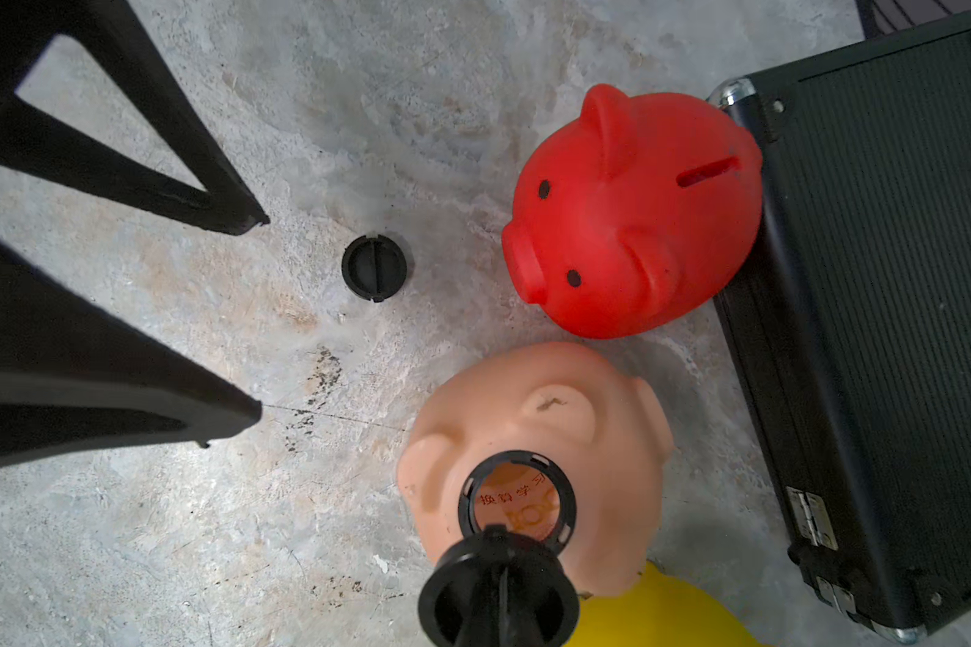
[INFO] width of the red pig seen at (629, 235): 10.2 cm
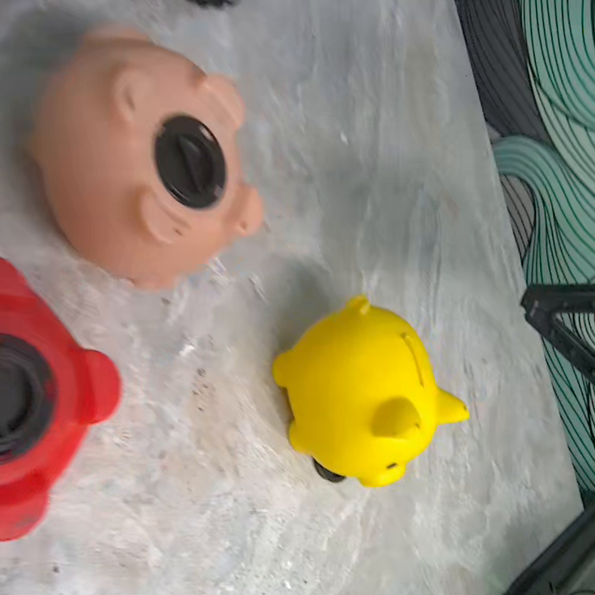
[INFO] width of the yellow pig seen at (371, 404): 11.5 cm
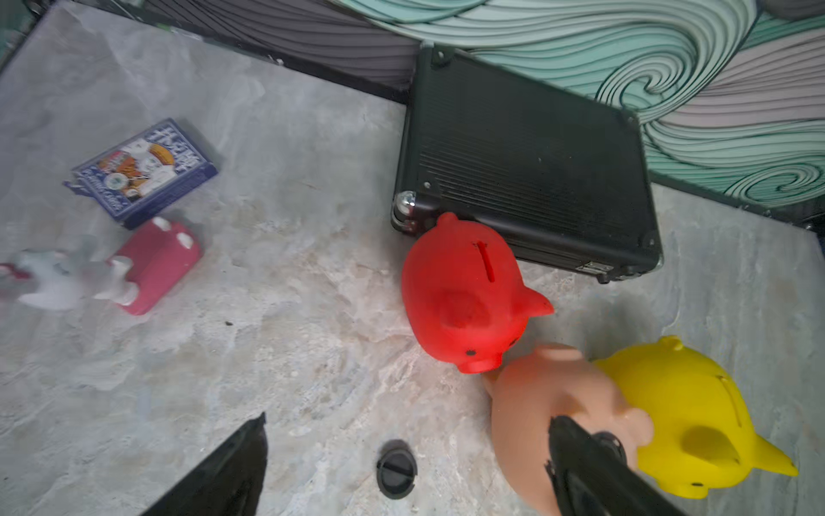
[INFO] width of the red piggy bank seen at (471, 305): 10.7 cm
